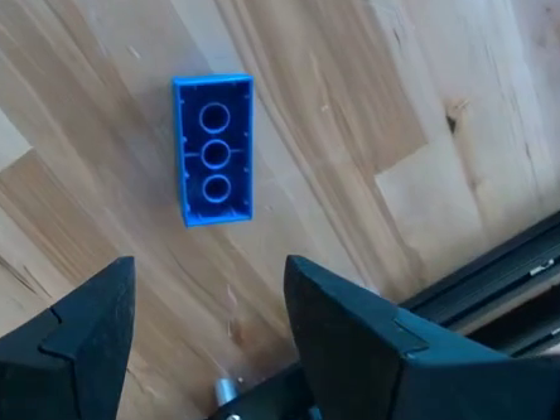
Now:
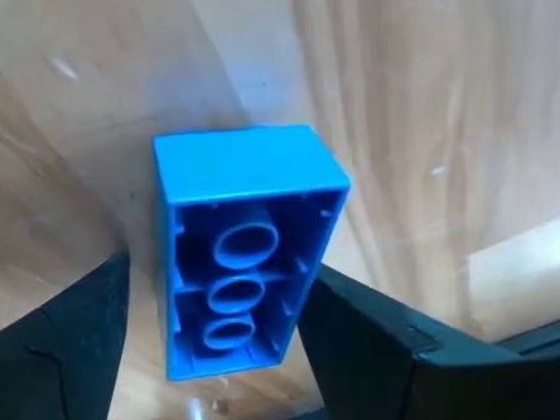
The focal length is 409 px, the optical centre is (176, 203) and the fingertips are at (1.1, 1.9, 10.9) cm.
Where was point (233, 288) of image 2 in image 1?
[213, 151]
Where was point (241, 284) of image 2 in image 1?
[217, 147]
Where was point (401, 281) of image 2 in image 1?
[335, 198]
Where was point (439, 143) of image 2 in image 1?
[318, 91]
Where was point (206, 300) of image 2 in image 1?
[200, 158]
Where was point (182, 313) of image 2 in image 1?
[190, 163]
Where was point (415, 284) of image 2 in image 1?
[347, 201]
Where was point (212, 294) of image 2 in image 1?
[203, 153]
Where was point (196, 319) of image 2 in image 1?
[197, 167]
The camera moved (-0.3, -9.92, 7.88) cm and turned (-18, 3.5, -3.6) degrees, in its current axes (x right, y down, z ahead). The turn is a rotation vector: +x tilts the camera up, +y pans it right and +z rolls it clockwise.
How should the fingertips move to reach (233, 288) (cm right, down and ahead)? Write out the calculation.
In image 1: (213, 151)
Lens distortion: small
Without the rotation = (213, 151) rotated by (18, -3.5, 3.6) degrees = (198, 13)
Shift in y = 13 − 288 = -275 px
Pixels from centre = 13 − 203 = -190 px
Depth = (focal length × move down − pixels from centre × move ahead) ÷ shift = (409 × (-9.92) − (-190) × 7.88) ÷ (-275) = (-4057.28 − (-1497.2)) ÷ (-275) = -2560.08 ÷ (-275) = 9.3 cm
Right of the camera = (x − centre x) × depth ÷ focal length = (233 − 176) × 9.3 ÷ 409 = 1.3 cm
Down from the camera = (y − centre y) × depth ÷ focal length = (288 − 203) × 9.3 ÷ 409 = 1.9 cm
From the fingertips = (right, down, depth) − fingertips = (1.3, 1.9, 9.3) − (1.1, 1.9, 10.9) = (0.2, 0.0, -1.6) cm
Between the fingers? yes
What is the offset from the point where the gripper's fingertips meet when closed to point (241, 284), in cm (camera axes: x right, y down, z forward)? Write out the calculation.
In image 1: (217, 147)
Lens distortion: small
Without the rotation = (217, 147) rotated by (18, -3.5, 3.6) degrees = (203, 8)
Shift in y = 8 − 284 = -276 px
Pixels from centre = 8 − 203 = -195 px
Depth = (focal length × move down − pixels from centre × move ahead) ÷ shift = (409 × (-9.92) − (-195) × 7.88) ÷ (-276) = (-4057.28 − (-1536.6)) ÷ (-276) = -2520.68 ÷ (-276) = 9.1 cm
Right of the camera = (x − centre x) × depth ÷ focal length = (241 − 176) × 9.1 ÷ 409 = 1.4 cm
Down from the camera = (y − centre y) × depth ÷ focal length = (284 − 203) × 9.1 ÷ 409 = 1.8 cm
From the fingertips = (right, down, depth) − fingertips = (1.4, 1.8, 9.1) − (1.1, 1.9, 10.9) = (0.3, -0.1, -1.8) cm
Between the fingers? yes
